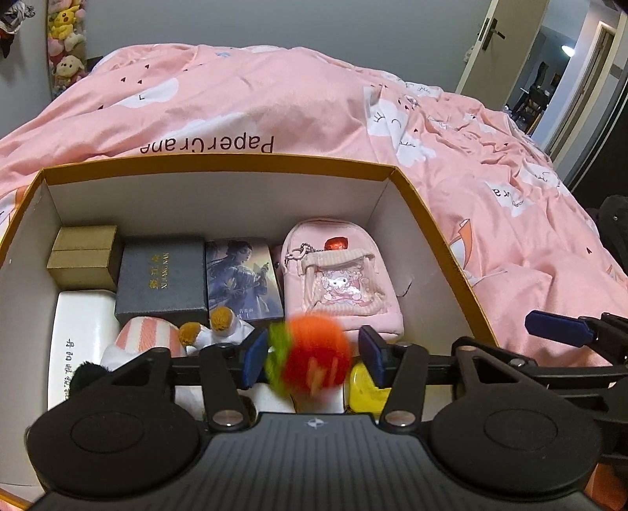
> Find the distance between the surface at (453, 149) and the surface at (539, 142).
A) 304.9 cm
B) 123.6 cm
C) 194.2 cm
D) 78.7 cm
A
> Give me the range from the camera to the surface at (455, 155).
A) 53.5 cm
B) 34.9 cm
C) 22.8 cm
A
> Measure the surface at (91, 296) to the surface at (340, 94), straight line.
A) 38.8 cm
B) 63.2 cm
A
